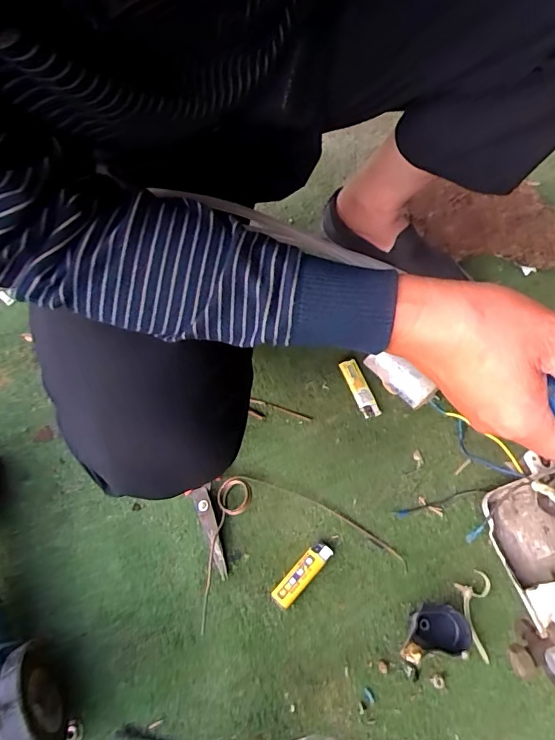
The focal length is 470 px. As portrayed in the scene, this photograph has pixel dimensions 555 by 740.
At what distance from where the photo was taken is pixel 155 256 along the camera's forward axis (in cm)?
27.8

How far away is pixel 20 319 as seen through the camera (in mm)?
765

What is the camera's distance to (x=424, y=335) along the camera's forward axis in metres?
0.275

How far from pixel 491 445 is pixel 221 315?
456 millimetres

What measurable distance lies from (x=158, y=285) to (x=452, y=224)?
62.0 cm

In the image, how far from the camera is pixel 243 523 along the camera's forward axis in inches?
22.14

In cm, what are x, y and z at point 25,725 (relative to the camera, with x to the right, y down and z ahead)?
(-22.7, 32.0, 42.0)

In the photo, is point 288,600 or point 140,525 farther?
point 140,525

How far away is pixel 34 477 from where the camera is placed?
24.89 inches

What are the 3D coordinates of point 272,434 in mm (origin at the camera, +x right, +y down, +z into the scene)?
(-6, 82, 598)

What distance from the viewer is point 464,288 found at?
270 millimetres

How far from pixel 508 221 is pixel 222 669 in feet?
2.428

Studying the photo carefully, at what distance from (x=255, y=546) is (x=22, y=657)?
0.254m

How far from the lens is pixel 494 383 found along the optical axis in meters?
0.270

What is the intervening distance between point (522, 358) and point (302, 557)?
0.371m

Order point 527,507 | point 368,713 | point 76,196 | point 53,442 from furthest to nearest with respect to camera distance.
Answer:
point 53,442 > point 527,507 > point 368,713 > point 76,196

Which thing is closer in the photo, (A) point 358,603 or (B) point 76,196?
(B) point 76,196

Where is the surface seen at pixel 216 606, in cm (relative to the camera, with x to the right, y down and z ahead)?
(-6.9, 26.4, 52.2)

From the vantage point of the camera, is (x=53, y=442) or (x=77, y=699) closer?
(x=77, y=699)

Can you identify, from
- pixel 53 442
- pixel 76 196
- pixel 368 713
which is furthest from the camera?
pixel 53 442

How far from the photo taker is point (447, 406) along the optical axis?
1.903ft

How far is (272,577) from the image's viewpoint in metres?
0.537

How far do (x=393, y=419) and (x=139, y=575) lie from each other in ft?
1.196
